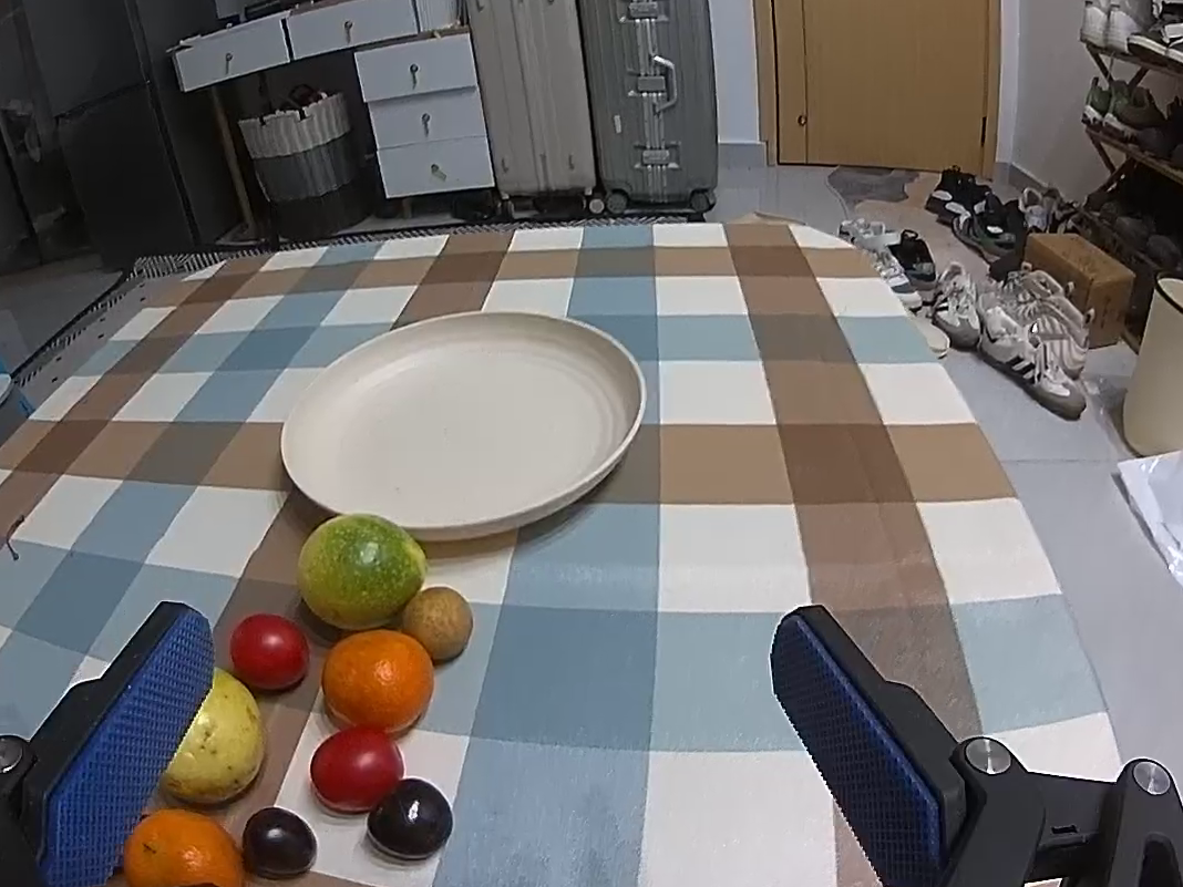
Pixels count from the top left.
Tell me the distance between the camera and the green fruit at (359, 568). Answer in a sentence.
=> Its depth is about 26.2 centimetres.
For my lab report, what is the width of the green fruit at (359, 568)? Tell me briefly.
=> Best guess: 4.7 centimetres.
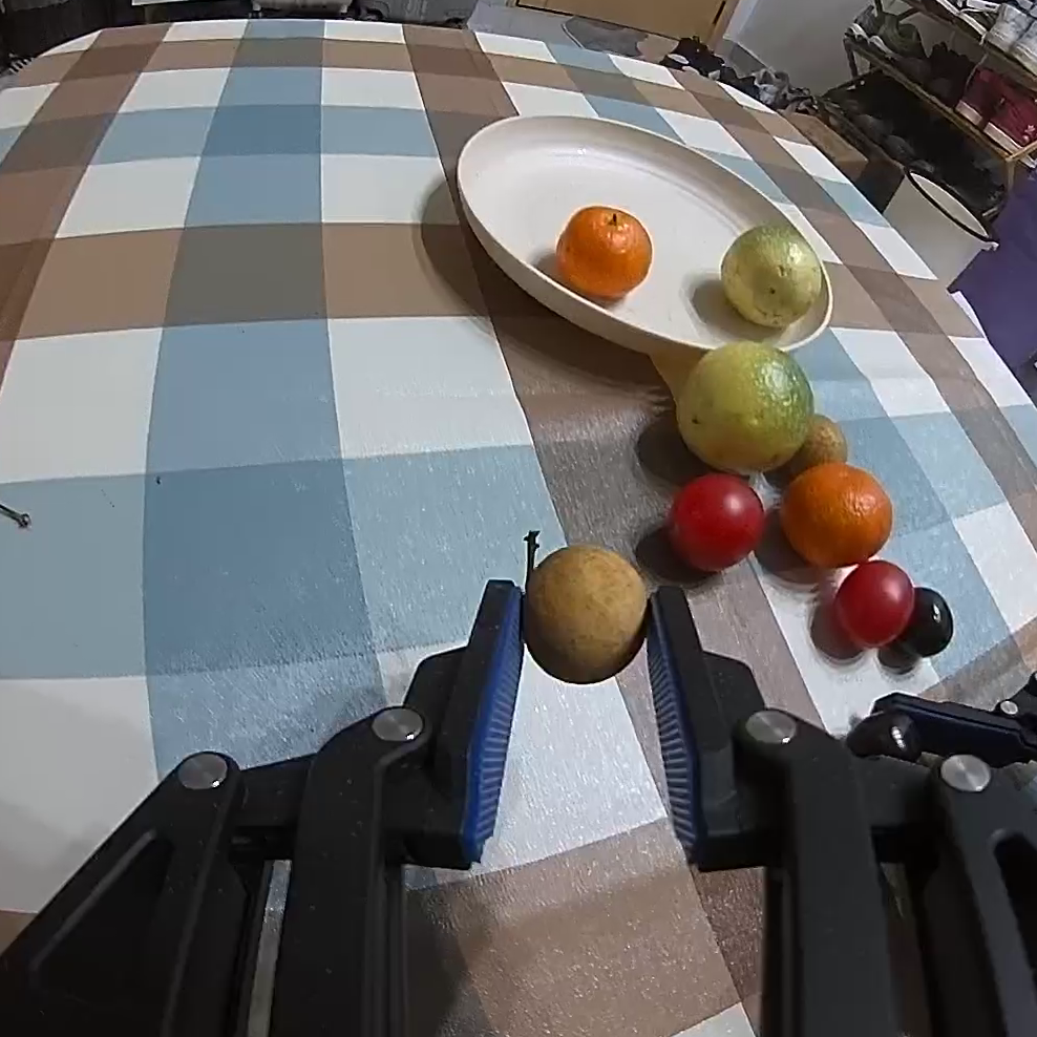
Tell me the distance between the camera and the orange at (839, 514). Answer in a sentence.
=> Its depth is about 25.0 centimetres.
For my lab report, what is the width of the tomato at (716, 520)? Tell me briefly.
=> Best guess: 3.8 centimetres.
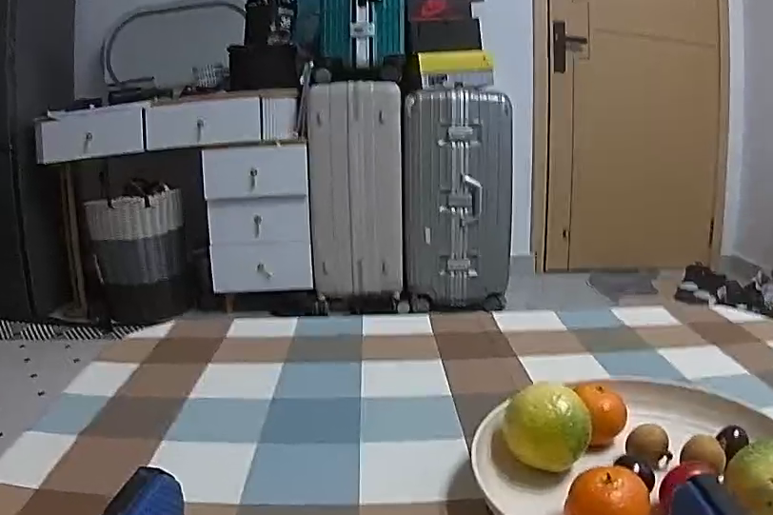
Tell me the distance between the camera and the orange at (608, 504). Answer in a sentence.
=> Its depth is about 29.2 centimetres.
